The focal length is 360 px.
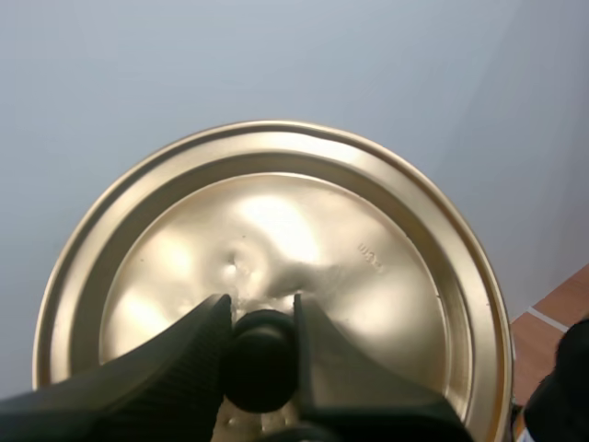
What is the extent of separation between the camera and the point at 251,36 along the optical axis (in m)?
0.344

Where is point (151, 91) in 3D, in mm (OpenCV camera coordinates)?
(-135, -116, 322)

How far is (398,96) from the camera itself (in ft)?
1.395

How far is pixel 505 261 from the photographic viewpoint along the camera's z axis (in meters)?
0.589

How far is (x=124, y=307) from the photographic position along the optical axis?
0.141 m

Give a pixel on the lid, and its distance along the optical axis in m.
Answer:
[304,222], 0.140 m

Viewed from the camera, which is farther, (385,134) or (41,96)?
(385,134)

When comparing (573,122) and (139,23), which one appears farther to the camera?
(573,122)

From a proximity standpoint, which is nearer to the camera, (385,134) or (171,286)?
(171,286)

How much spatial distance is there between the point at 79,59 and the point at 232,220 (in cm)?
25.6

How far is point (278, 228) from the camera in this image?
14.0 cm

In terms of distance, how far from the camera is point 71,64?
11.51 inches

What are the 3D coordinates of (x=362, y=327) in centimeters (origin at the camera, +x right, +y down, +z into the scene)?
(2.3, 4.0, 13.3)

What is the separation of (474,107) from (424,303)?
0.426 m

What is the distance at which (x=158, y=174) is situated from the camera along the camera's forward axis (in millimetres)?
140

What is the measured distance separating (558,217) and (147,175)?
0.685m

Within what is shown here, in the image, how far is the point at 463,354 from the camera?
0.414ft
